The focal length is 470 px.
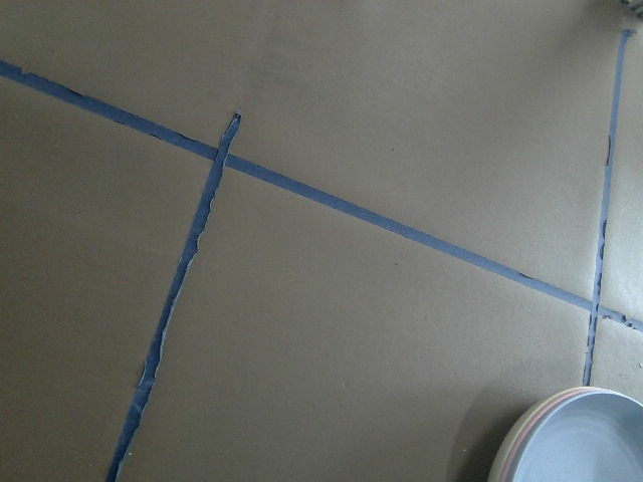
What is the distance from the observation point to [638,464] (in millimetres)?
449

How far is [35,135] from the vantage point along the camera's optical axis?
0.987ft

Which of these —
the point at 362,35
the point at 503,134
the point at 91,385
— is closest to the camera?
the point at 91,385

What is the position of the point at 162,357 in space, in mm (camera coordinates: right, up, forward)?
(-107, -77, 313)

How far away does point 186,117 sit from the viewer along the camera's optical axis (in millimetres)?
340

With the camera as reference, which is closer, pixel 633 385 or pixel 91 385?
pixel 91 385

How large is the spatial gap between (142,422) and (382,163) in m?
0.270

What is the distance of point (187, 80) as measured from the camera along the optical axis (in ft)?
1.129

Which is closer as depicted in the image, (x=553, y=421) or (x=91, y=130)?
(x=91, y=130)

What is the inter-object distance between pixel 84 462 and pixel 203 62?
285 millimetres

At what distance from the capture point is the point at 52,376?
0.288m

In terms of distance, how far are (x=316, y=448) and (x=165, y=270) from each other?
17.1cm

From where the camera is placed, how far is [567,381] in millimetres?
457

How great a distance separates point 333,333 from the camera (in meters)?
0.364

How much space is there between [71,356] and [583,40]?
596 mm

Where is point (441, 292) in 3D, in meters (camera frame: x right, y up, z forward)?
(0.105, -0.043, 0.410)

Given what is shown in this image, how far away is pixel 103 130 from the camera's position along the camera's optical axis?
0.317m

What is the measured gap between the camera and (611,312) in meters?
0.492

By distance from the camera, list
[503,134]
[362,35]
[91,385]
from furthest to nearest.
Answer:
[503,134], [362,35], [91,385]

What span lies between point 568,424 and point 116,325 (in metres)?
0.395

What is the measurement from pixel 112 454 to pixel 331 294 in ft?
0.601

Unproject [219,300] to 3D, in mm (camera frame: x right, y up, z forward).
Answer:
(-73, -41, 333)

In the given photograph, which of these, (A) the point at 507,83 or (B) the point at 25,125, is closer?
(B) the point at 25,125
